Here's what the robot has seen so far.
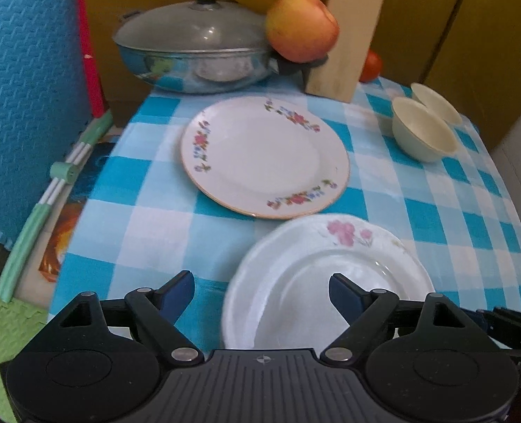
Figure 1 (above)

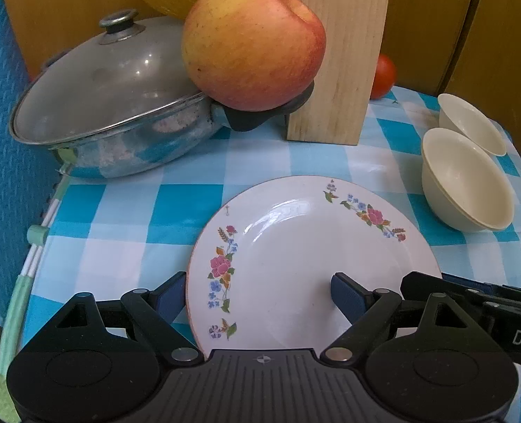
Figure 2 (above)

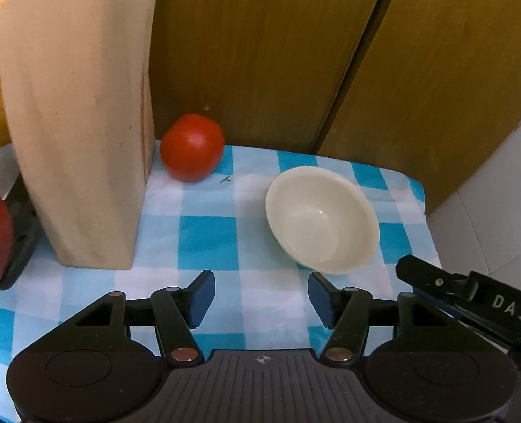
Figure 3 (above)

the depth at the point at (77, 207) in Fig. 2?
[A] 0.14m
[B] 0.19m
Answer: B
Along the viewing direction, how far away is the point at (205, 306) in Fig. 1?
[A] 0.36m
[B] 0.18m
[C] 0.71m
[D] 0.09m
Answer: B
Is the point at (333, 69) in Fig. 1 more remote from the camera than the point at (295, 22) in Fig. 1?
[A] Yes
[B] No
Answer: A
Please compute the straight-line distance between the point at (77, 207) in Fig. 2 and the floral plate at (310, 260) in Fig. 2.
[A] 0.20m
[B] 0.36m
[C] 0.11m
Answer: A
